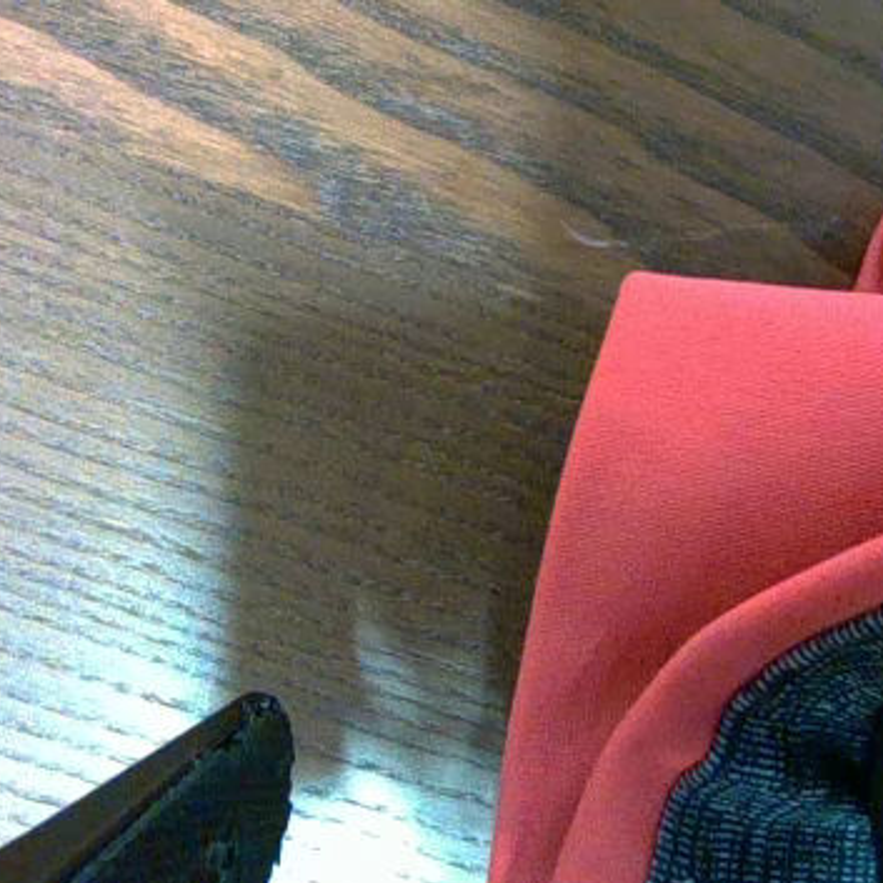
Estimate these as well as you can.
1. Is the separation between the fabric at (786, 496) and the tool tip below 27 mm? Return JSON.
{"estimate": false}
